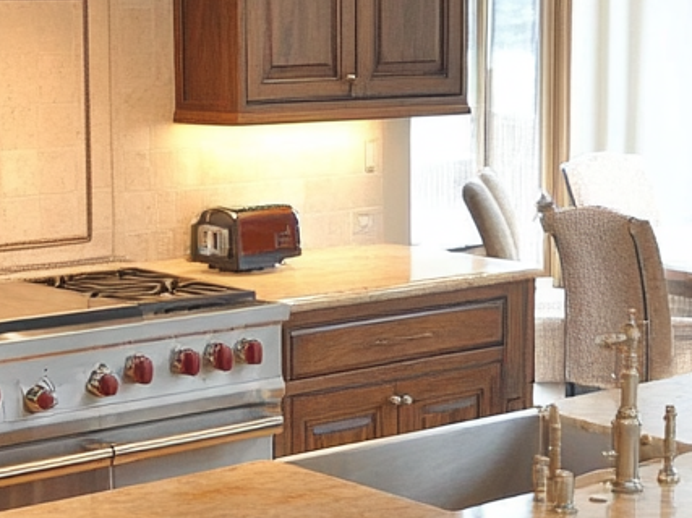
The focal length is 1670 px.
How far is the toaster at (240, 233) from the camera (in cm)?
475.8
